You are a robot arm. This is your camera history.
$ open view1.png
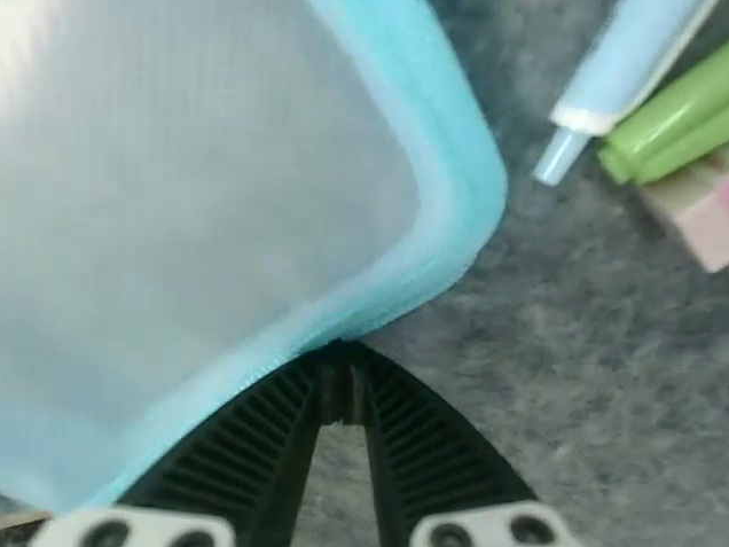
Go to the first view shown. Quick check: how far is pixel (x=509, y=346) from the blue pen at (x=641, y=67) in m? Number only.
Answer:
0.060
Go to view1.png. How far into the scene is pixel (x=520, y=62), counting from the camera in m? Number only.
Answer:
0.088
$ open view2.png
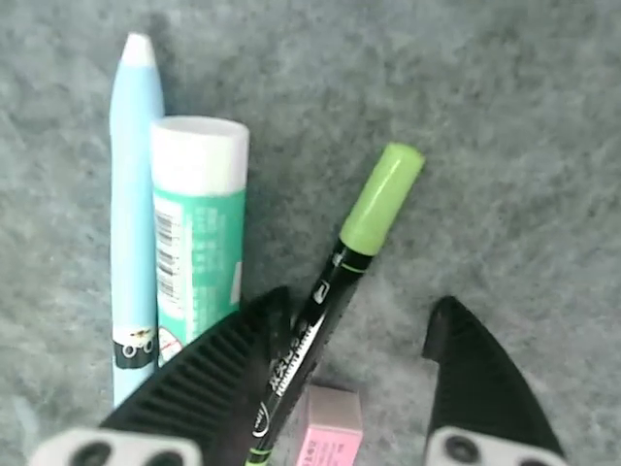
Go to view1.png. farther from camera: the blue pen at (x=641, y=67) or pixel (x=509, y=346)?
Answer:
pixel (x=509, y=346)
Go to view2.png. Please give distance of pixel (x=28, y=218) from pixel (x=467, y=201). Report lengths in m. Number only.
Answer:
0.106
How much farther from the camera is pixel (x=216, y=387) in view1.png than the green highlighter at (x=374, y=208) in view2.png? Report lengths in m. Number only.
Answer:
0.029
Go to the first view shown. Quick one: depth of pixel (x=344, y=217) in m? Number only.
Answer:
0.102
